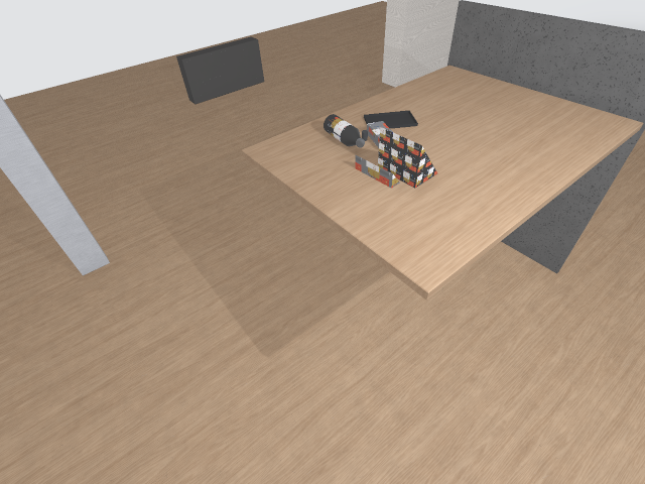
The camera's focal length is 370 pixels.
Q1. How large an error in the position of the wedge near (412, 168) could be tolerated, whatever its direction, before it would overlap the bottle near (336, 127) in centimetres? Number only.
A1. 10.3

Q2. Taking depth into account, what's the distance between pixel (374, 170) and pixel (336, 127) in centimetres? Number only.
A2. 26.3

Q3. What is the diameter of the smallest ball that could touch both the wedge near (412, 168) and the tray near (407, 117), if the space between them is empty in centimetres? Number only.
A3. 18.7

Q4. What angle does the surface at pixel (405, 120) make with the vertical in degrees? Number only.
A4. 88

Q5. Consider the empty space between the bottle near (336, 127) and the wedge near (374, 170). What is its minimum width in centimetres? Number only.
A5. 6.8

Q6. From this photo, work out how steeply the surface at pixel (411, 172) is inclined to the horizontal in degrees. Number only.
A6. 89

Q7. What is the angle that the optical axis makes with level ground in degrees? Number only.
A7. 44

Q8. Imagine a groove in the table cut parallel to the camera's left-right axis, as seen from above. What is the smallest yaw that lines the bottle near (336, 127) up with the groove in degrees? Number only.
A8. 58

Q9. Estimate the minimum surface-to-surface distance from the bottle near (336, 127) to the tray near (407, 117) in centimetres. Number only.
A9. 8.4

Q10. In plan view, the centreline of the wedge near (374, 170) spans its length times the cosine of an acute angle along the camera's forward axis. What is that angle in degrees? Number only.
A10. 39

